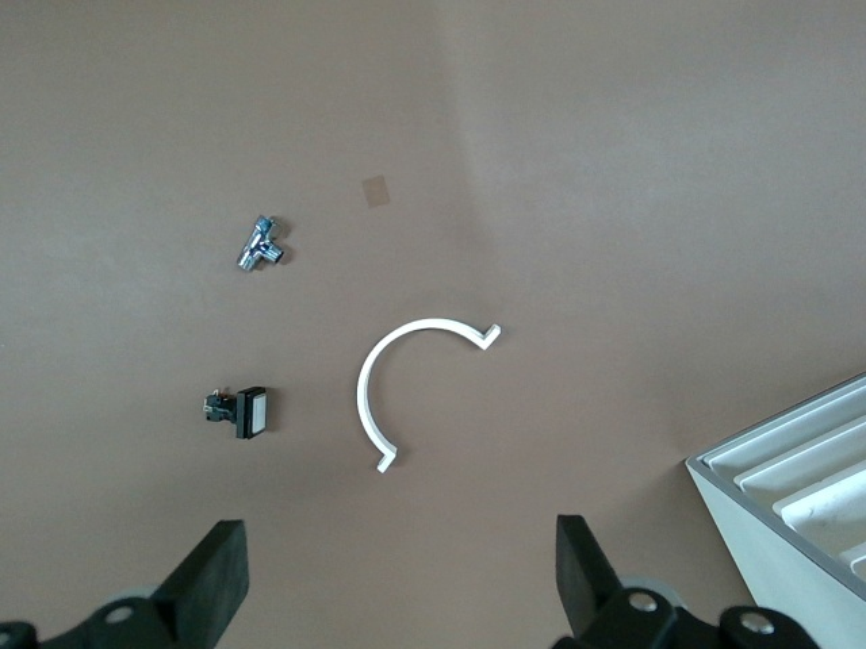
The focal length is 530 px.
* **the white C-shaped clip located at [479, 338] depth along approach from the jaw tips:** 38.7 cm
* **the white C-shaped clip located at [479, 338] alignment move from the gripper axis:** 5.4 cm to the right / 2.0 cm up
